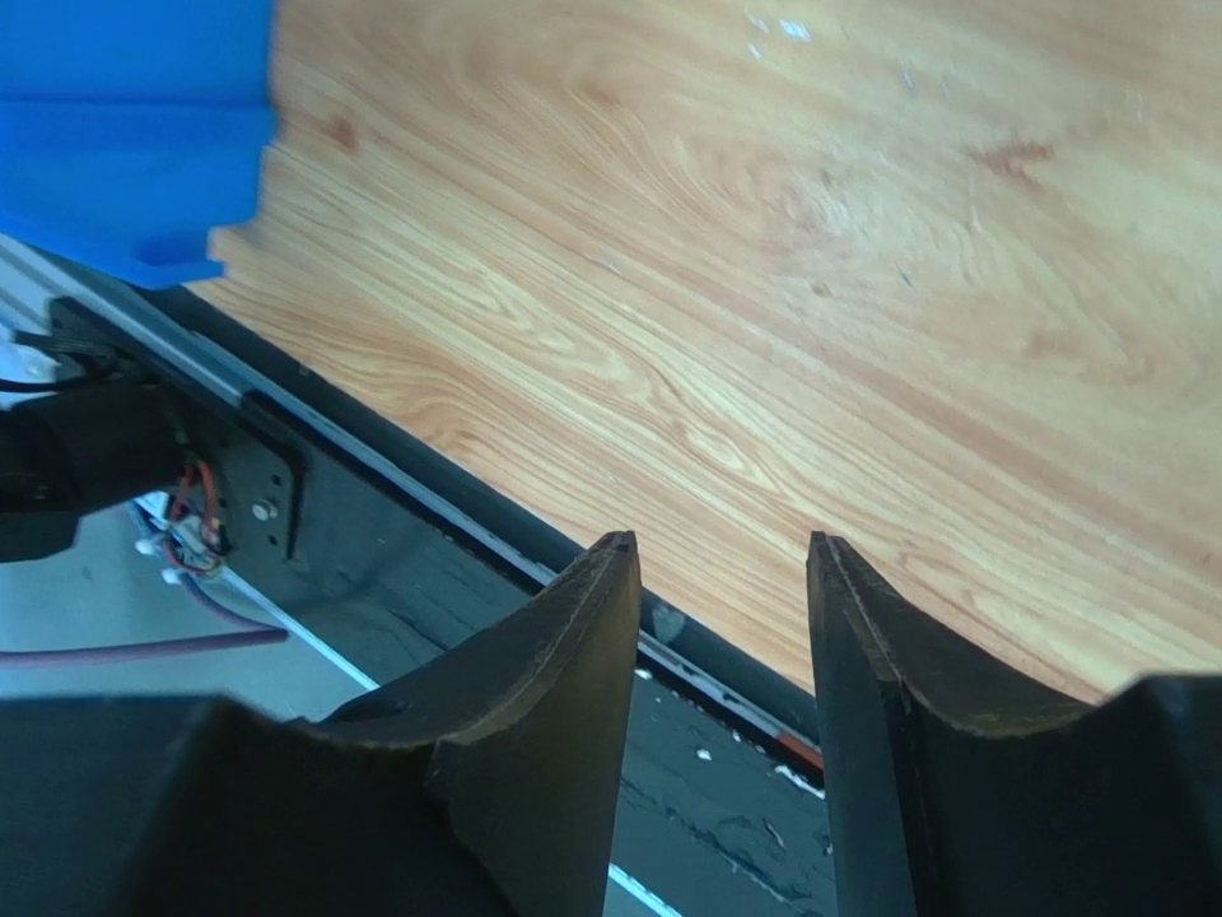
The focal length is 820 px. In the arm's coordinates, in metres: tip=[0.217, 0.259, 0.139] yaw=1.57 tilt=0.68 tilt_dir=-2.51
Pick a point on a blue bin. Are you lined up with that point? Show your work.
Blue bin: pixel (97, 112)
Going straight down, the gripper lands at: (906, 380)
Error right in the image ≈ -0.272 m
Error up in the image ≈ 0.086 m
Image right, in the arm's axes = (cos(yaw), sin(yaw)) = (cos(1.57), sin(1.57)) = (0.001, 1.000)
Image up, in the arm's axes = (-sin(yaw), cos(yaw)) = (-1.000, 0.001)
Move = error right × image right + error up × image up = -0.272 × (0.001, 1.000) + 0.086 × (-1.000, 0.001) = (-0.086, -0.272) m
Target = tip + move = (0.217, 0.259) + (-0.086, -0.272) = (0.131, -0.013) m
Distance to move = √((-0.086)² + (-0.272)²) = 0.285 m
Lined up (within 0.02 m)? 0.285 ≥ 0.02, so no
